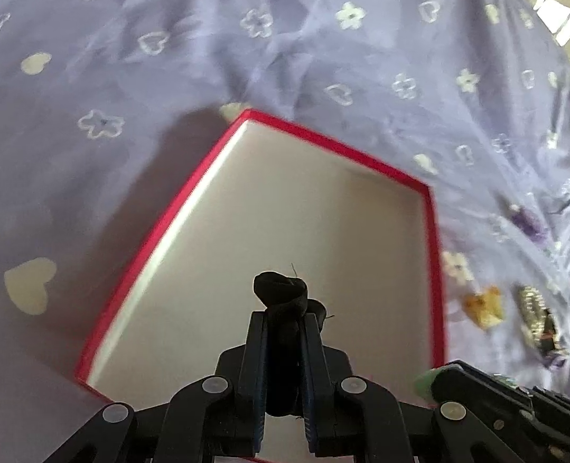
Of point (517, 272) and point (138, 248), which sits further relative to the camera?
point (517, 272)

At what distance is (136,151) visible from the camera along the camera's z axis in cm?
24.3

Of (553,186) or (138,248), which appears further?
(553,186)

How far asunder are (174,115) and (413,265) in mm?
266

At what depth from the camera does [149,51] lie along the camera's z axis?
1.027ft

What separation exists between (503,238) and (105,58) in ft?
1.806

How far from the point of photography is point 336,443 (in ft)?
0.209

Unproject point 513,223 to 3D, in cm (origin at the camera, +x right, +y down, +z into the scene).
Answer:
(38.0, -1.5, 44.5)

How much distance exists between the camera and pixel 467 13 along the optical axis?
1.335 ft

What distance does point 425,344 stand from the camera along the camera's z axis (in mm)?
225

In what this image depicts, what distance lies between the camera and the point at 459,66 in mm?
457

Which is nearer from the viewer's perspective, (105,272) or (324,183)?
(105,272)

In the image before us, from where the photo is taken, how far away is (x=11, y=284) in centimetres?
14.4

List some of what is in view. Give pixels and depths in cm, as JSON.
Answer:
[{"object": "purple bedspread", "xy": [139, 25], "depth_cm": 31.5}]

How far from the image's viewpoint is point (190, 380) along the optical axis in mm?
166

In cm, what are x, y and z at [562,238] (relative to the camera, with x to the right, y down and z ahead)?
(65.3, 1.1, 56.1)

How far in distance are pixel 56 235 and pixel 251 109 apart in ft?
0.723

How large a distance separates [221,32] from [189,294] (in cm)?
33.0
